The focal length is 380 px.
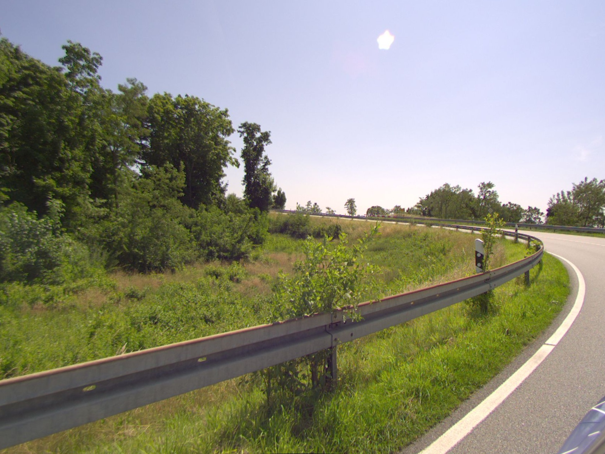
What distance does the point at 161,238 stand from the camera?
1095 inches

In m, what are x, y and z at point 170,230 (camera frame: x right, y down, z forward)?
(-9.47, 0.24, 26.86)

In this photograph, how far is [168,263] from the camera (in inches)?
1011

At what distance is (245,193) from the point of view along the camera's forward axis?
53993mm

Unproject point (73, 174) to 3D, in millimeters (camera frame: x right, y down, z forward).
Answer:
(-15702, -3441, 25695)

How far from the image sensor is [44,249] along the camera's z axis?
18147 millimetres

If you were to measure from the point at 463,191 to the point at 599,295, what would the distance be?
63.1 metres

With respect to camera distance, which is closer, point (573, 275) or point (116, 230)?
point (573, 275)

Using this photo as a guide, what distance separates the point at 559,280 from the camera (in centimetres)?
914

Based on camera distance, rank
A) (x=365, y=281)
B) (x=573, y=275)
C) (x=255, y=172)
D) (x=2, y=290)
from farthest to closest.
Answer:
1. (x=255, y=172)
2. (x=365, y=281)
3. (x=2, y=290)
4. (x=573, y=275)

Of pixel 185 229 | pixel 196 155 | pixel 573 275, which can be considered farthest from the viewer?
pixel 196 155

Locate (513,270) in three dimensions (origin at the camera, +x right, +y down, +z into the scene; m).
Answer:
(4.13, 0.81, 7.36)

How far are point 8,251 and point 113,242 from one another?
25.9 ft

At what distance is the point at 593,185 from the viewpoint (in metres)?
39.3

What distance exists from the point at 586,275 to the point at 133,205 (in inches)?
972

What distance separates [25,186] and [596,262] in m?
31.9

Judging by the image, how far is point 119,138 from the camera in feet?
103

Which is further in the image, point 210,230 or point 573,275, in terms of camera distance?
point 210,230

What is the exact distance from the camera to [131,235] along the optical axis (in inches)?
971

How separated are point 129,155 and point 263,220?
1801 cm

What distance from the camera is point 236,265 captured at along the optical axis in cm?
2659

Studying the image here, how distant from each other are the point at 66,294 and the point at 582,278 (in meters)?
19.8

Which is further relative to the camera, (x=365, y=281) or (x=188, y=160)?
(x=188, y=160)
